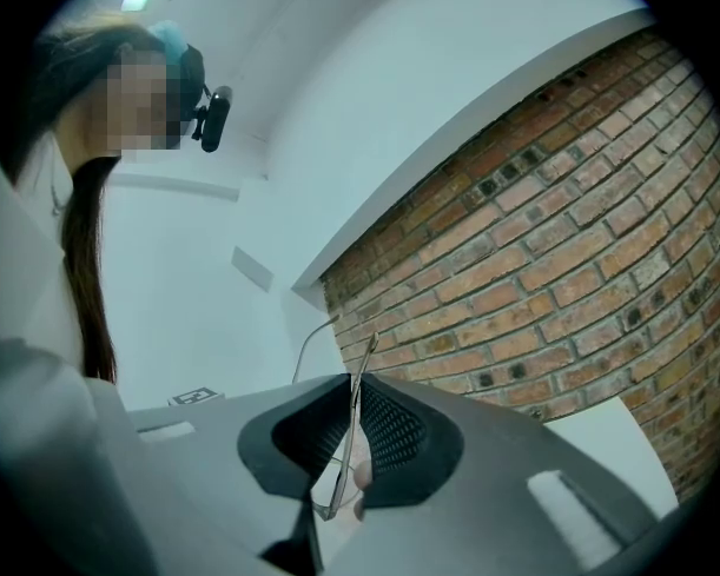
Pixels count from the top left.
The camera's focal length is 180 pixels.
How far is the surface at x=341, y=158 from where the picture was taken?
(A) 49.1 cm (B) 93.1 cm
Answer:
A
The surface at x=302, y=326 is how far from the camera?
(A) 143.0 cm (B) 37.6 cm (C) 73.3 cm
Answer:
C
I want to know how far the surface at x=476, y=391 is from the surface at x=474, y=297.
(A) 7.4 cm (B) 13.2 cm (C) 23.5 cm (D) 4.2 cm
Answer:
C
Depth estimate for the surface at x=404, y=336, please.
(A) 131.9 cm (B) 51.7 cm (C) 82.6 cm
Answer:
B
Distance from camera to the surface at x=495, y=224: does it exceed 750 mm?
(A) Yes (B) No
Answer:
B
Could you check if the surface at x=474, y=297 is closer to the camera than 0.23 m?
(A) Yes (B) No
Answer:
B
